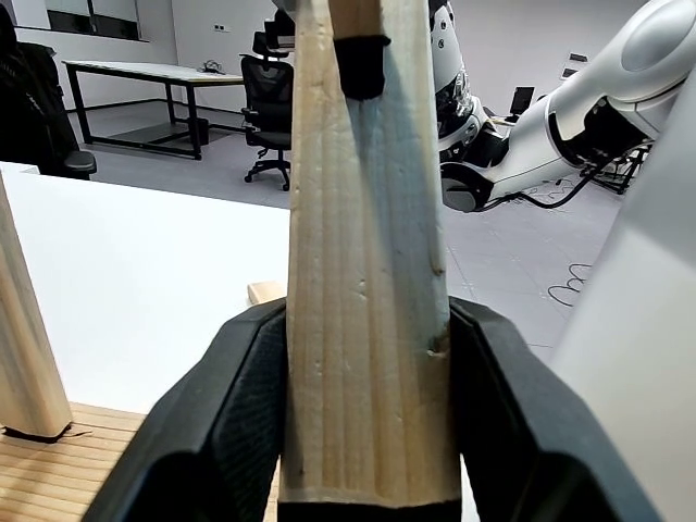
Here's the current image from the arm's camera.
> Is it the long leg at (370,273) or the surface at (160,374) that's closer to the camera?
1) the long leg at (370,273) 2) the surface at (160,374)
1
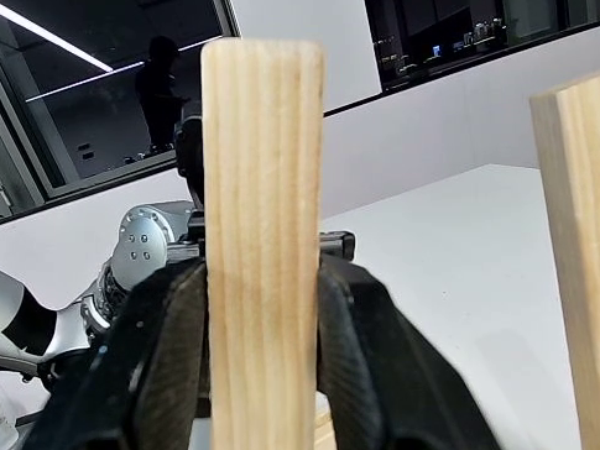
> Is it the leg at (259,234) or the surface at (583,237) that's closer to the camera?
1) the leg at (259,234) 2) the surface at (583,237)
1
